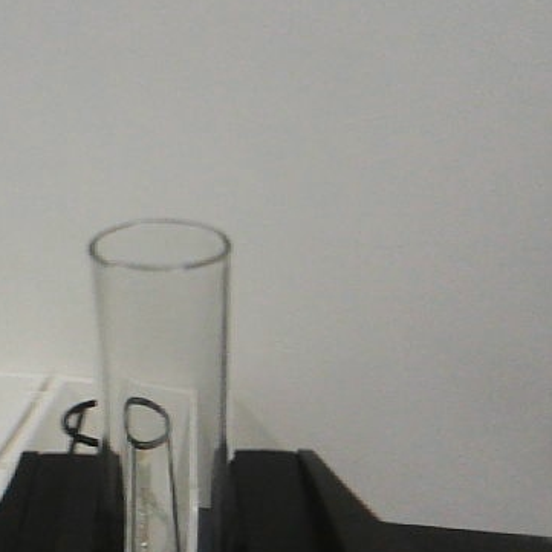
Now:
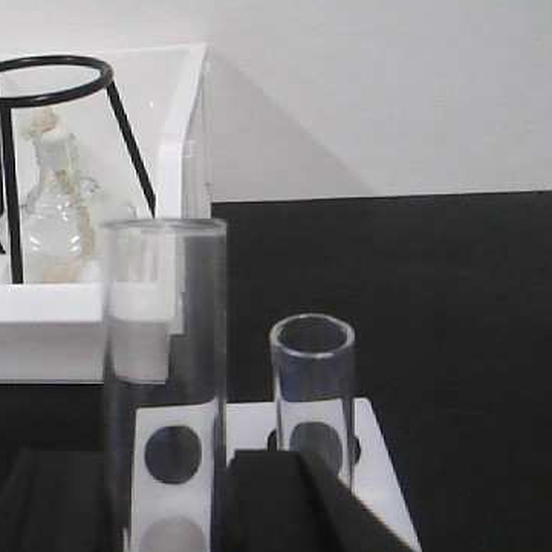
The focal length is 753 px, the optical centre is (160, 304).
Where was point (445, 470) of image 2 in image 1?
out of view
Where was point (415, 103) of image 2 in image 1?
[378, 453]
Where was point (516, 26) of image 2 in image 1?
[451, 411]
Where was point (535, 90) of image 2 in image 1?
[465, 456]
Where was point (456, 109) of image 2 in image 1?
[408, 461]
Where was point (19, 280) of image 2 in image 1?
out of view
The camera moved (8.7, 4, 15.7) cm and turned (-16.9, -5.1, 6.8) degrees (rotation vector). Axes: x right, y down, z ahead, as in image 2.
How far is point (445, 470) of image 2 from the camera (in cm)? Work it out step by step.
In image 1: out of view, so can't triangulate
Estimated depth ~ 31.3 cm
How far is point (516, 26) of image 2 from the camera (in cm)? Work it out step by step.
In image 1: (451, 411)
Lens distortion: small
Corrected for the turn = (451, 411) rotated by (16.9, 5.1, -6.8) degrees = (532, 146)
Parallax in y = 146 - 26 = 120 px
Pixels from centre = 146 - 304 = -158 px
Depth = (focal length * move down - pixels from centre * move ahead) / parallax = (753 * 4 - (-158) * 15.7) / 120 = (3012 - (-2480.6)) / 120 = 5492.6 / 120 = 45.8 cm
